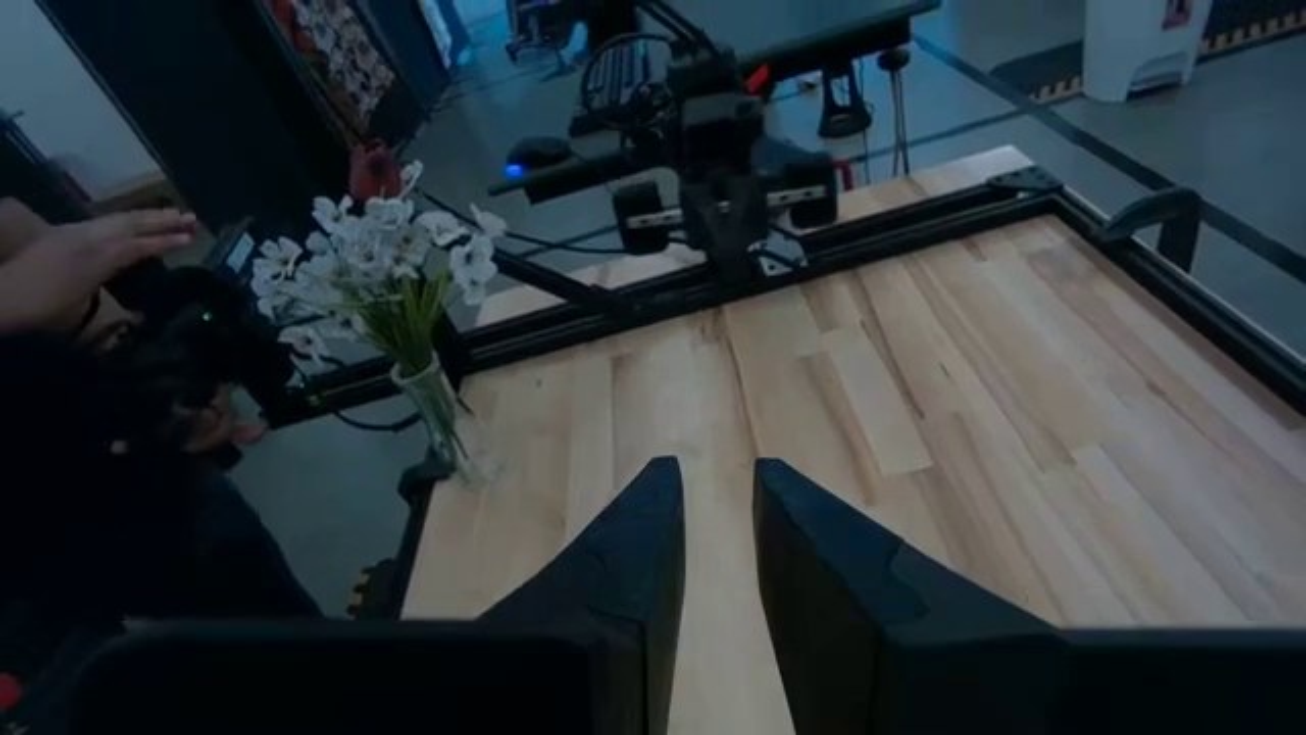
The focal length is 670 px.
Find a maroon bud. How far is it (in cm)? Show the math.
Position in the image: (372, 168)
Edges: (349, 173), (400, 168)
Size in pixels = √((400 - 349)² + (173 - 168)²) = 51 px
True size ≈ 4.0 cm
Depth = focal length · true size / size in pixels = 670 · 4.0 / 51 = 52.5 cm
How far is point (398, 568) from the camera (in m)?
0.617
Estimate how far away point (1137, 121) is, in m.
2.421
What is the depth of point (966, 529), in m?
0.488
